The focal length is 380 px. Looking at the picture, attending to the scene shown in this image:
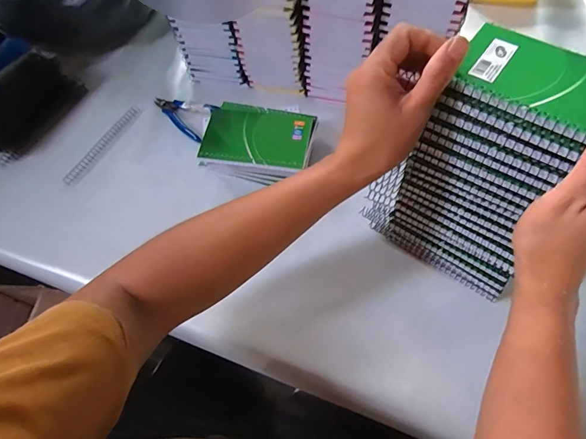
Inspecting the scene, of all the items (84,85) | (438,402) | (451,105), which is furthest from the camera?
(84,85)

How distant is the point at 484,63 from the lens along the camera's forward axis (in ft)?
0.927

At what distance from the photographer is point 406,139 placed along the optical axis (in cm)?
28.2

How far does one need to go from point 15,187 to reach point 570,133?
628 millimetres

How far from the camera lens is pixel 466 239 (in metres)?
0.367

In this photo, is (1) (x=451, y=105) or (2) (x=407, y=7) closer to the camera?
(1) (x=451, y=105)

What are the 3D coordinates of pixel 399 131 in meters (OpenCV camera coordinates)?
(0.079, -0.065, 0.279)

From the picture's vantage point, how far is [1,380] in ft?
0.657

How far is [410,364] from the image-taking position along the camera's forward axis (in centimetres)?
39.1

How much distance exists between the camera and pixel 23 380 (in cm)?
20.6

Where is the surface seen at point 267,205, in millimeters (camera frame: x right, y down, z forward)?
(-20, -11, 299)

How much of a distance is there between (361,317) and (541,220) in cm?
21.5

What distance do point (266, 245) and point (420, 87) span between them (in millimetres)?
169

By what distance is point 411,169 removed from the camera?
34.3 cm

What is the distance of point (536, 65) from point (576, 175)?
0.096 m

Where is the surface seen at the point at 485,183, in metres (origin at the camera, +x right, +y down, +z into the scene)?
(0.158, -0.029, 0.309)

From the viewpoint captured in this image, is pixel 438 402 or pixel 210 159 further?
pixel 210 159

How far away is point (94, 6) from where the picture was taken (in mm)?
576

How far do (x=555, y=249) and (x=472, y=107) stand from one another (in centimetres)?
11.3

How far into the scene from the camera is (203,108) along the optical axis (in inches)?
22.85

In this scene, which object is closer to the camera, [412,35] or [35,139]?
[412,35]

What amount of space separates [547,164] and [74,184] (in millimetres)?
553

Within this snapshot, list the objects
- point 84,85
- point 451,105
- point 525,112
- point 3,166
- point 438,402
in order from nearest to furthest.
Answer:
point 525,112, point 451,105, point 438,402, point 3,166, point 84,85
